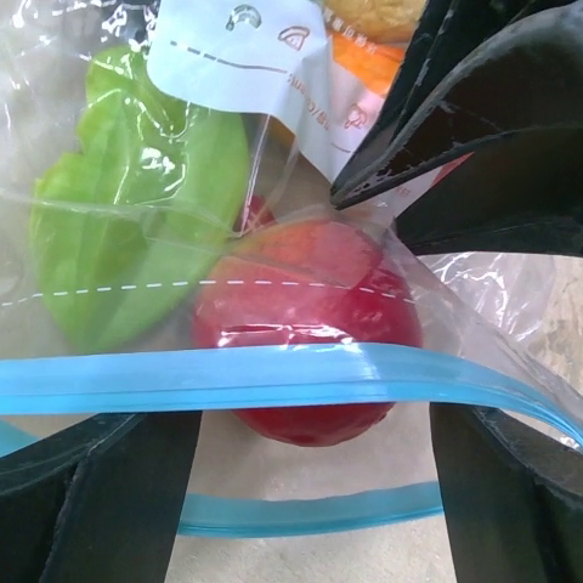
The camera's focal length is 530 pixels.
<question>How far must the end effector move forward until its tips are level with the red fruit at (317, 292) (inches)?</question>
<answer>0.2 inches.</answer>
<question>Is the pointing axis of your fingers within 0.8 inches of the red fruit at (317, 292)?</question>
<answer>No.</answer>
